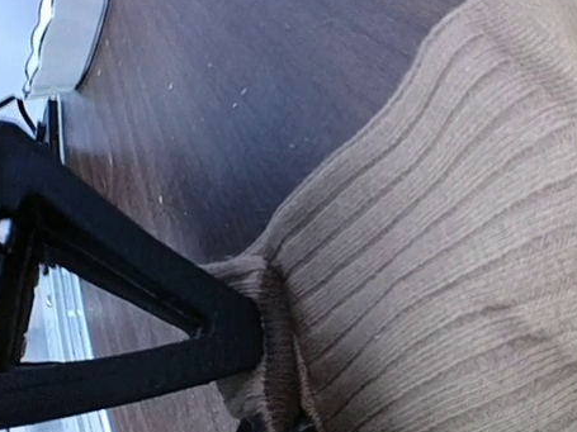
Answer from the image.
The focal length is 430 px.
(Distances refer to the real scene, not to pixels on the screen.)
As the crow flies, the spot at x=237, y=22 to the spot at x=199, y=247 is 3 in.
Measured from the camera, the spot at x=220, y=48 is 6 in away.
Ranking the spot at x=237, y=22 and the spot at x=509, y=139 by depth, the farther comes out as the spot at x=237, y=22.
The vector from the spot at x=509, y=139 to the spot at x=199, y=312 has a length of 3 in.
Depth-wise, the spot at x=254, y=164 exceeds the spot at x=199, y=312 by 1 in.
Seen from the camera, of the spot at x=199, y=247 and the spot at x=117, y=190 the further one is the spot at x=117, y=190.
